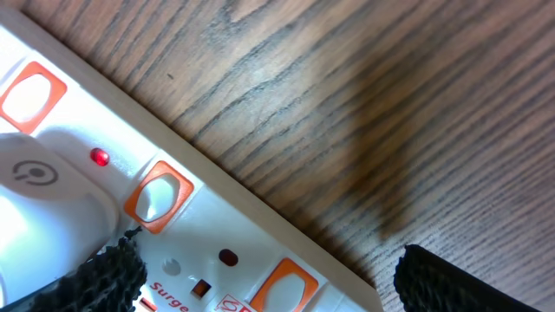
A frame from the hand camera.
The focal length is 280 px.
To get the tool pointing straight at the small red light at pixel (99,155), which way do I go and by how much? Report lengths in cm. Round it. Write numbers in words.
left: six centimetres, up: three centimetres

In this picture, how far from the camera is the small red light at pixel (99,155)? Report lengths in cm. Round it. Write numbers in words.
nine centimetres

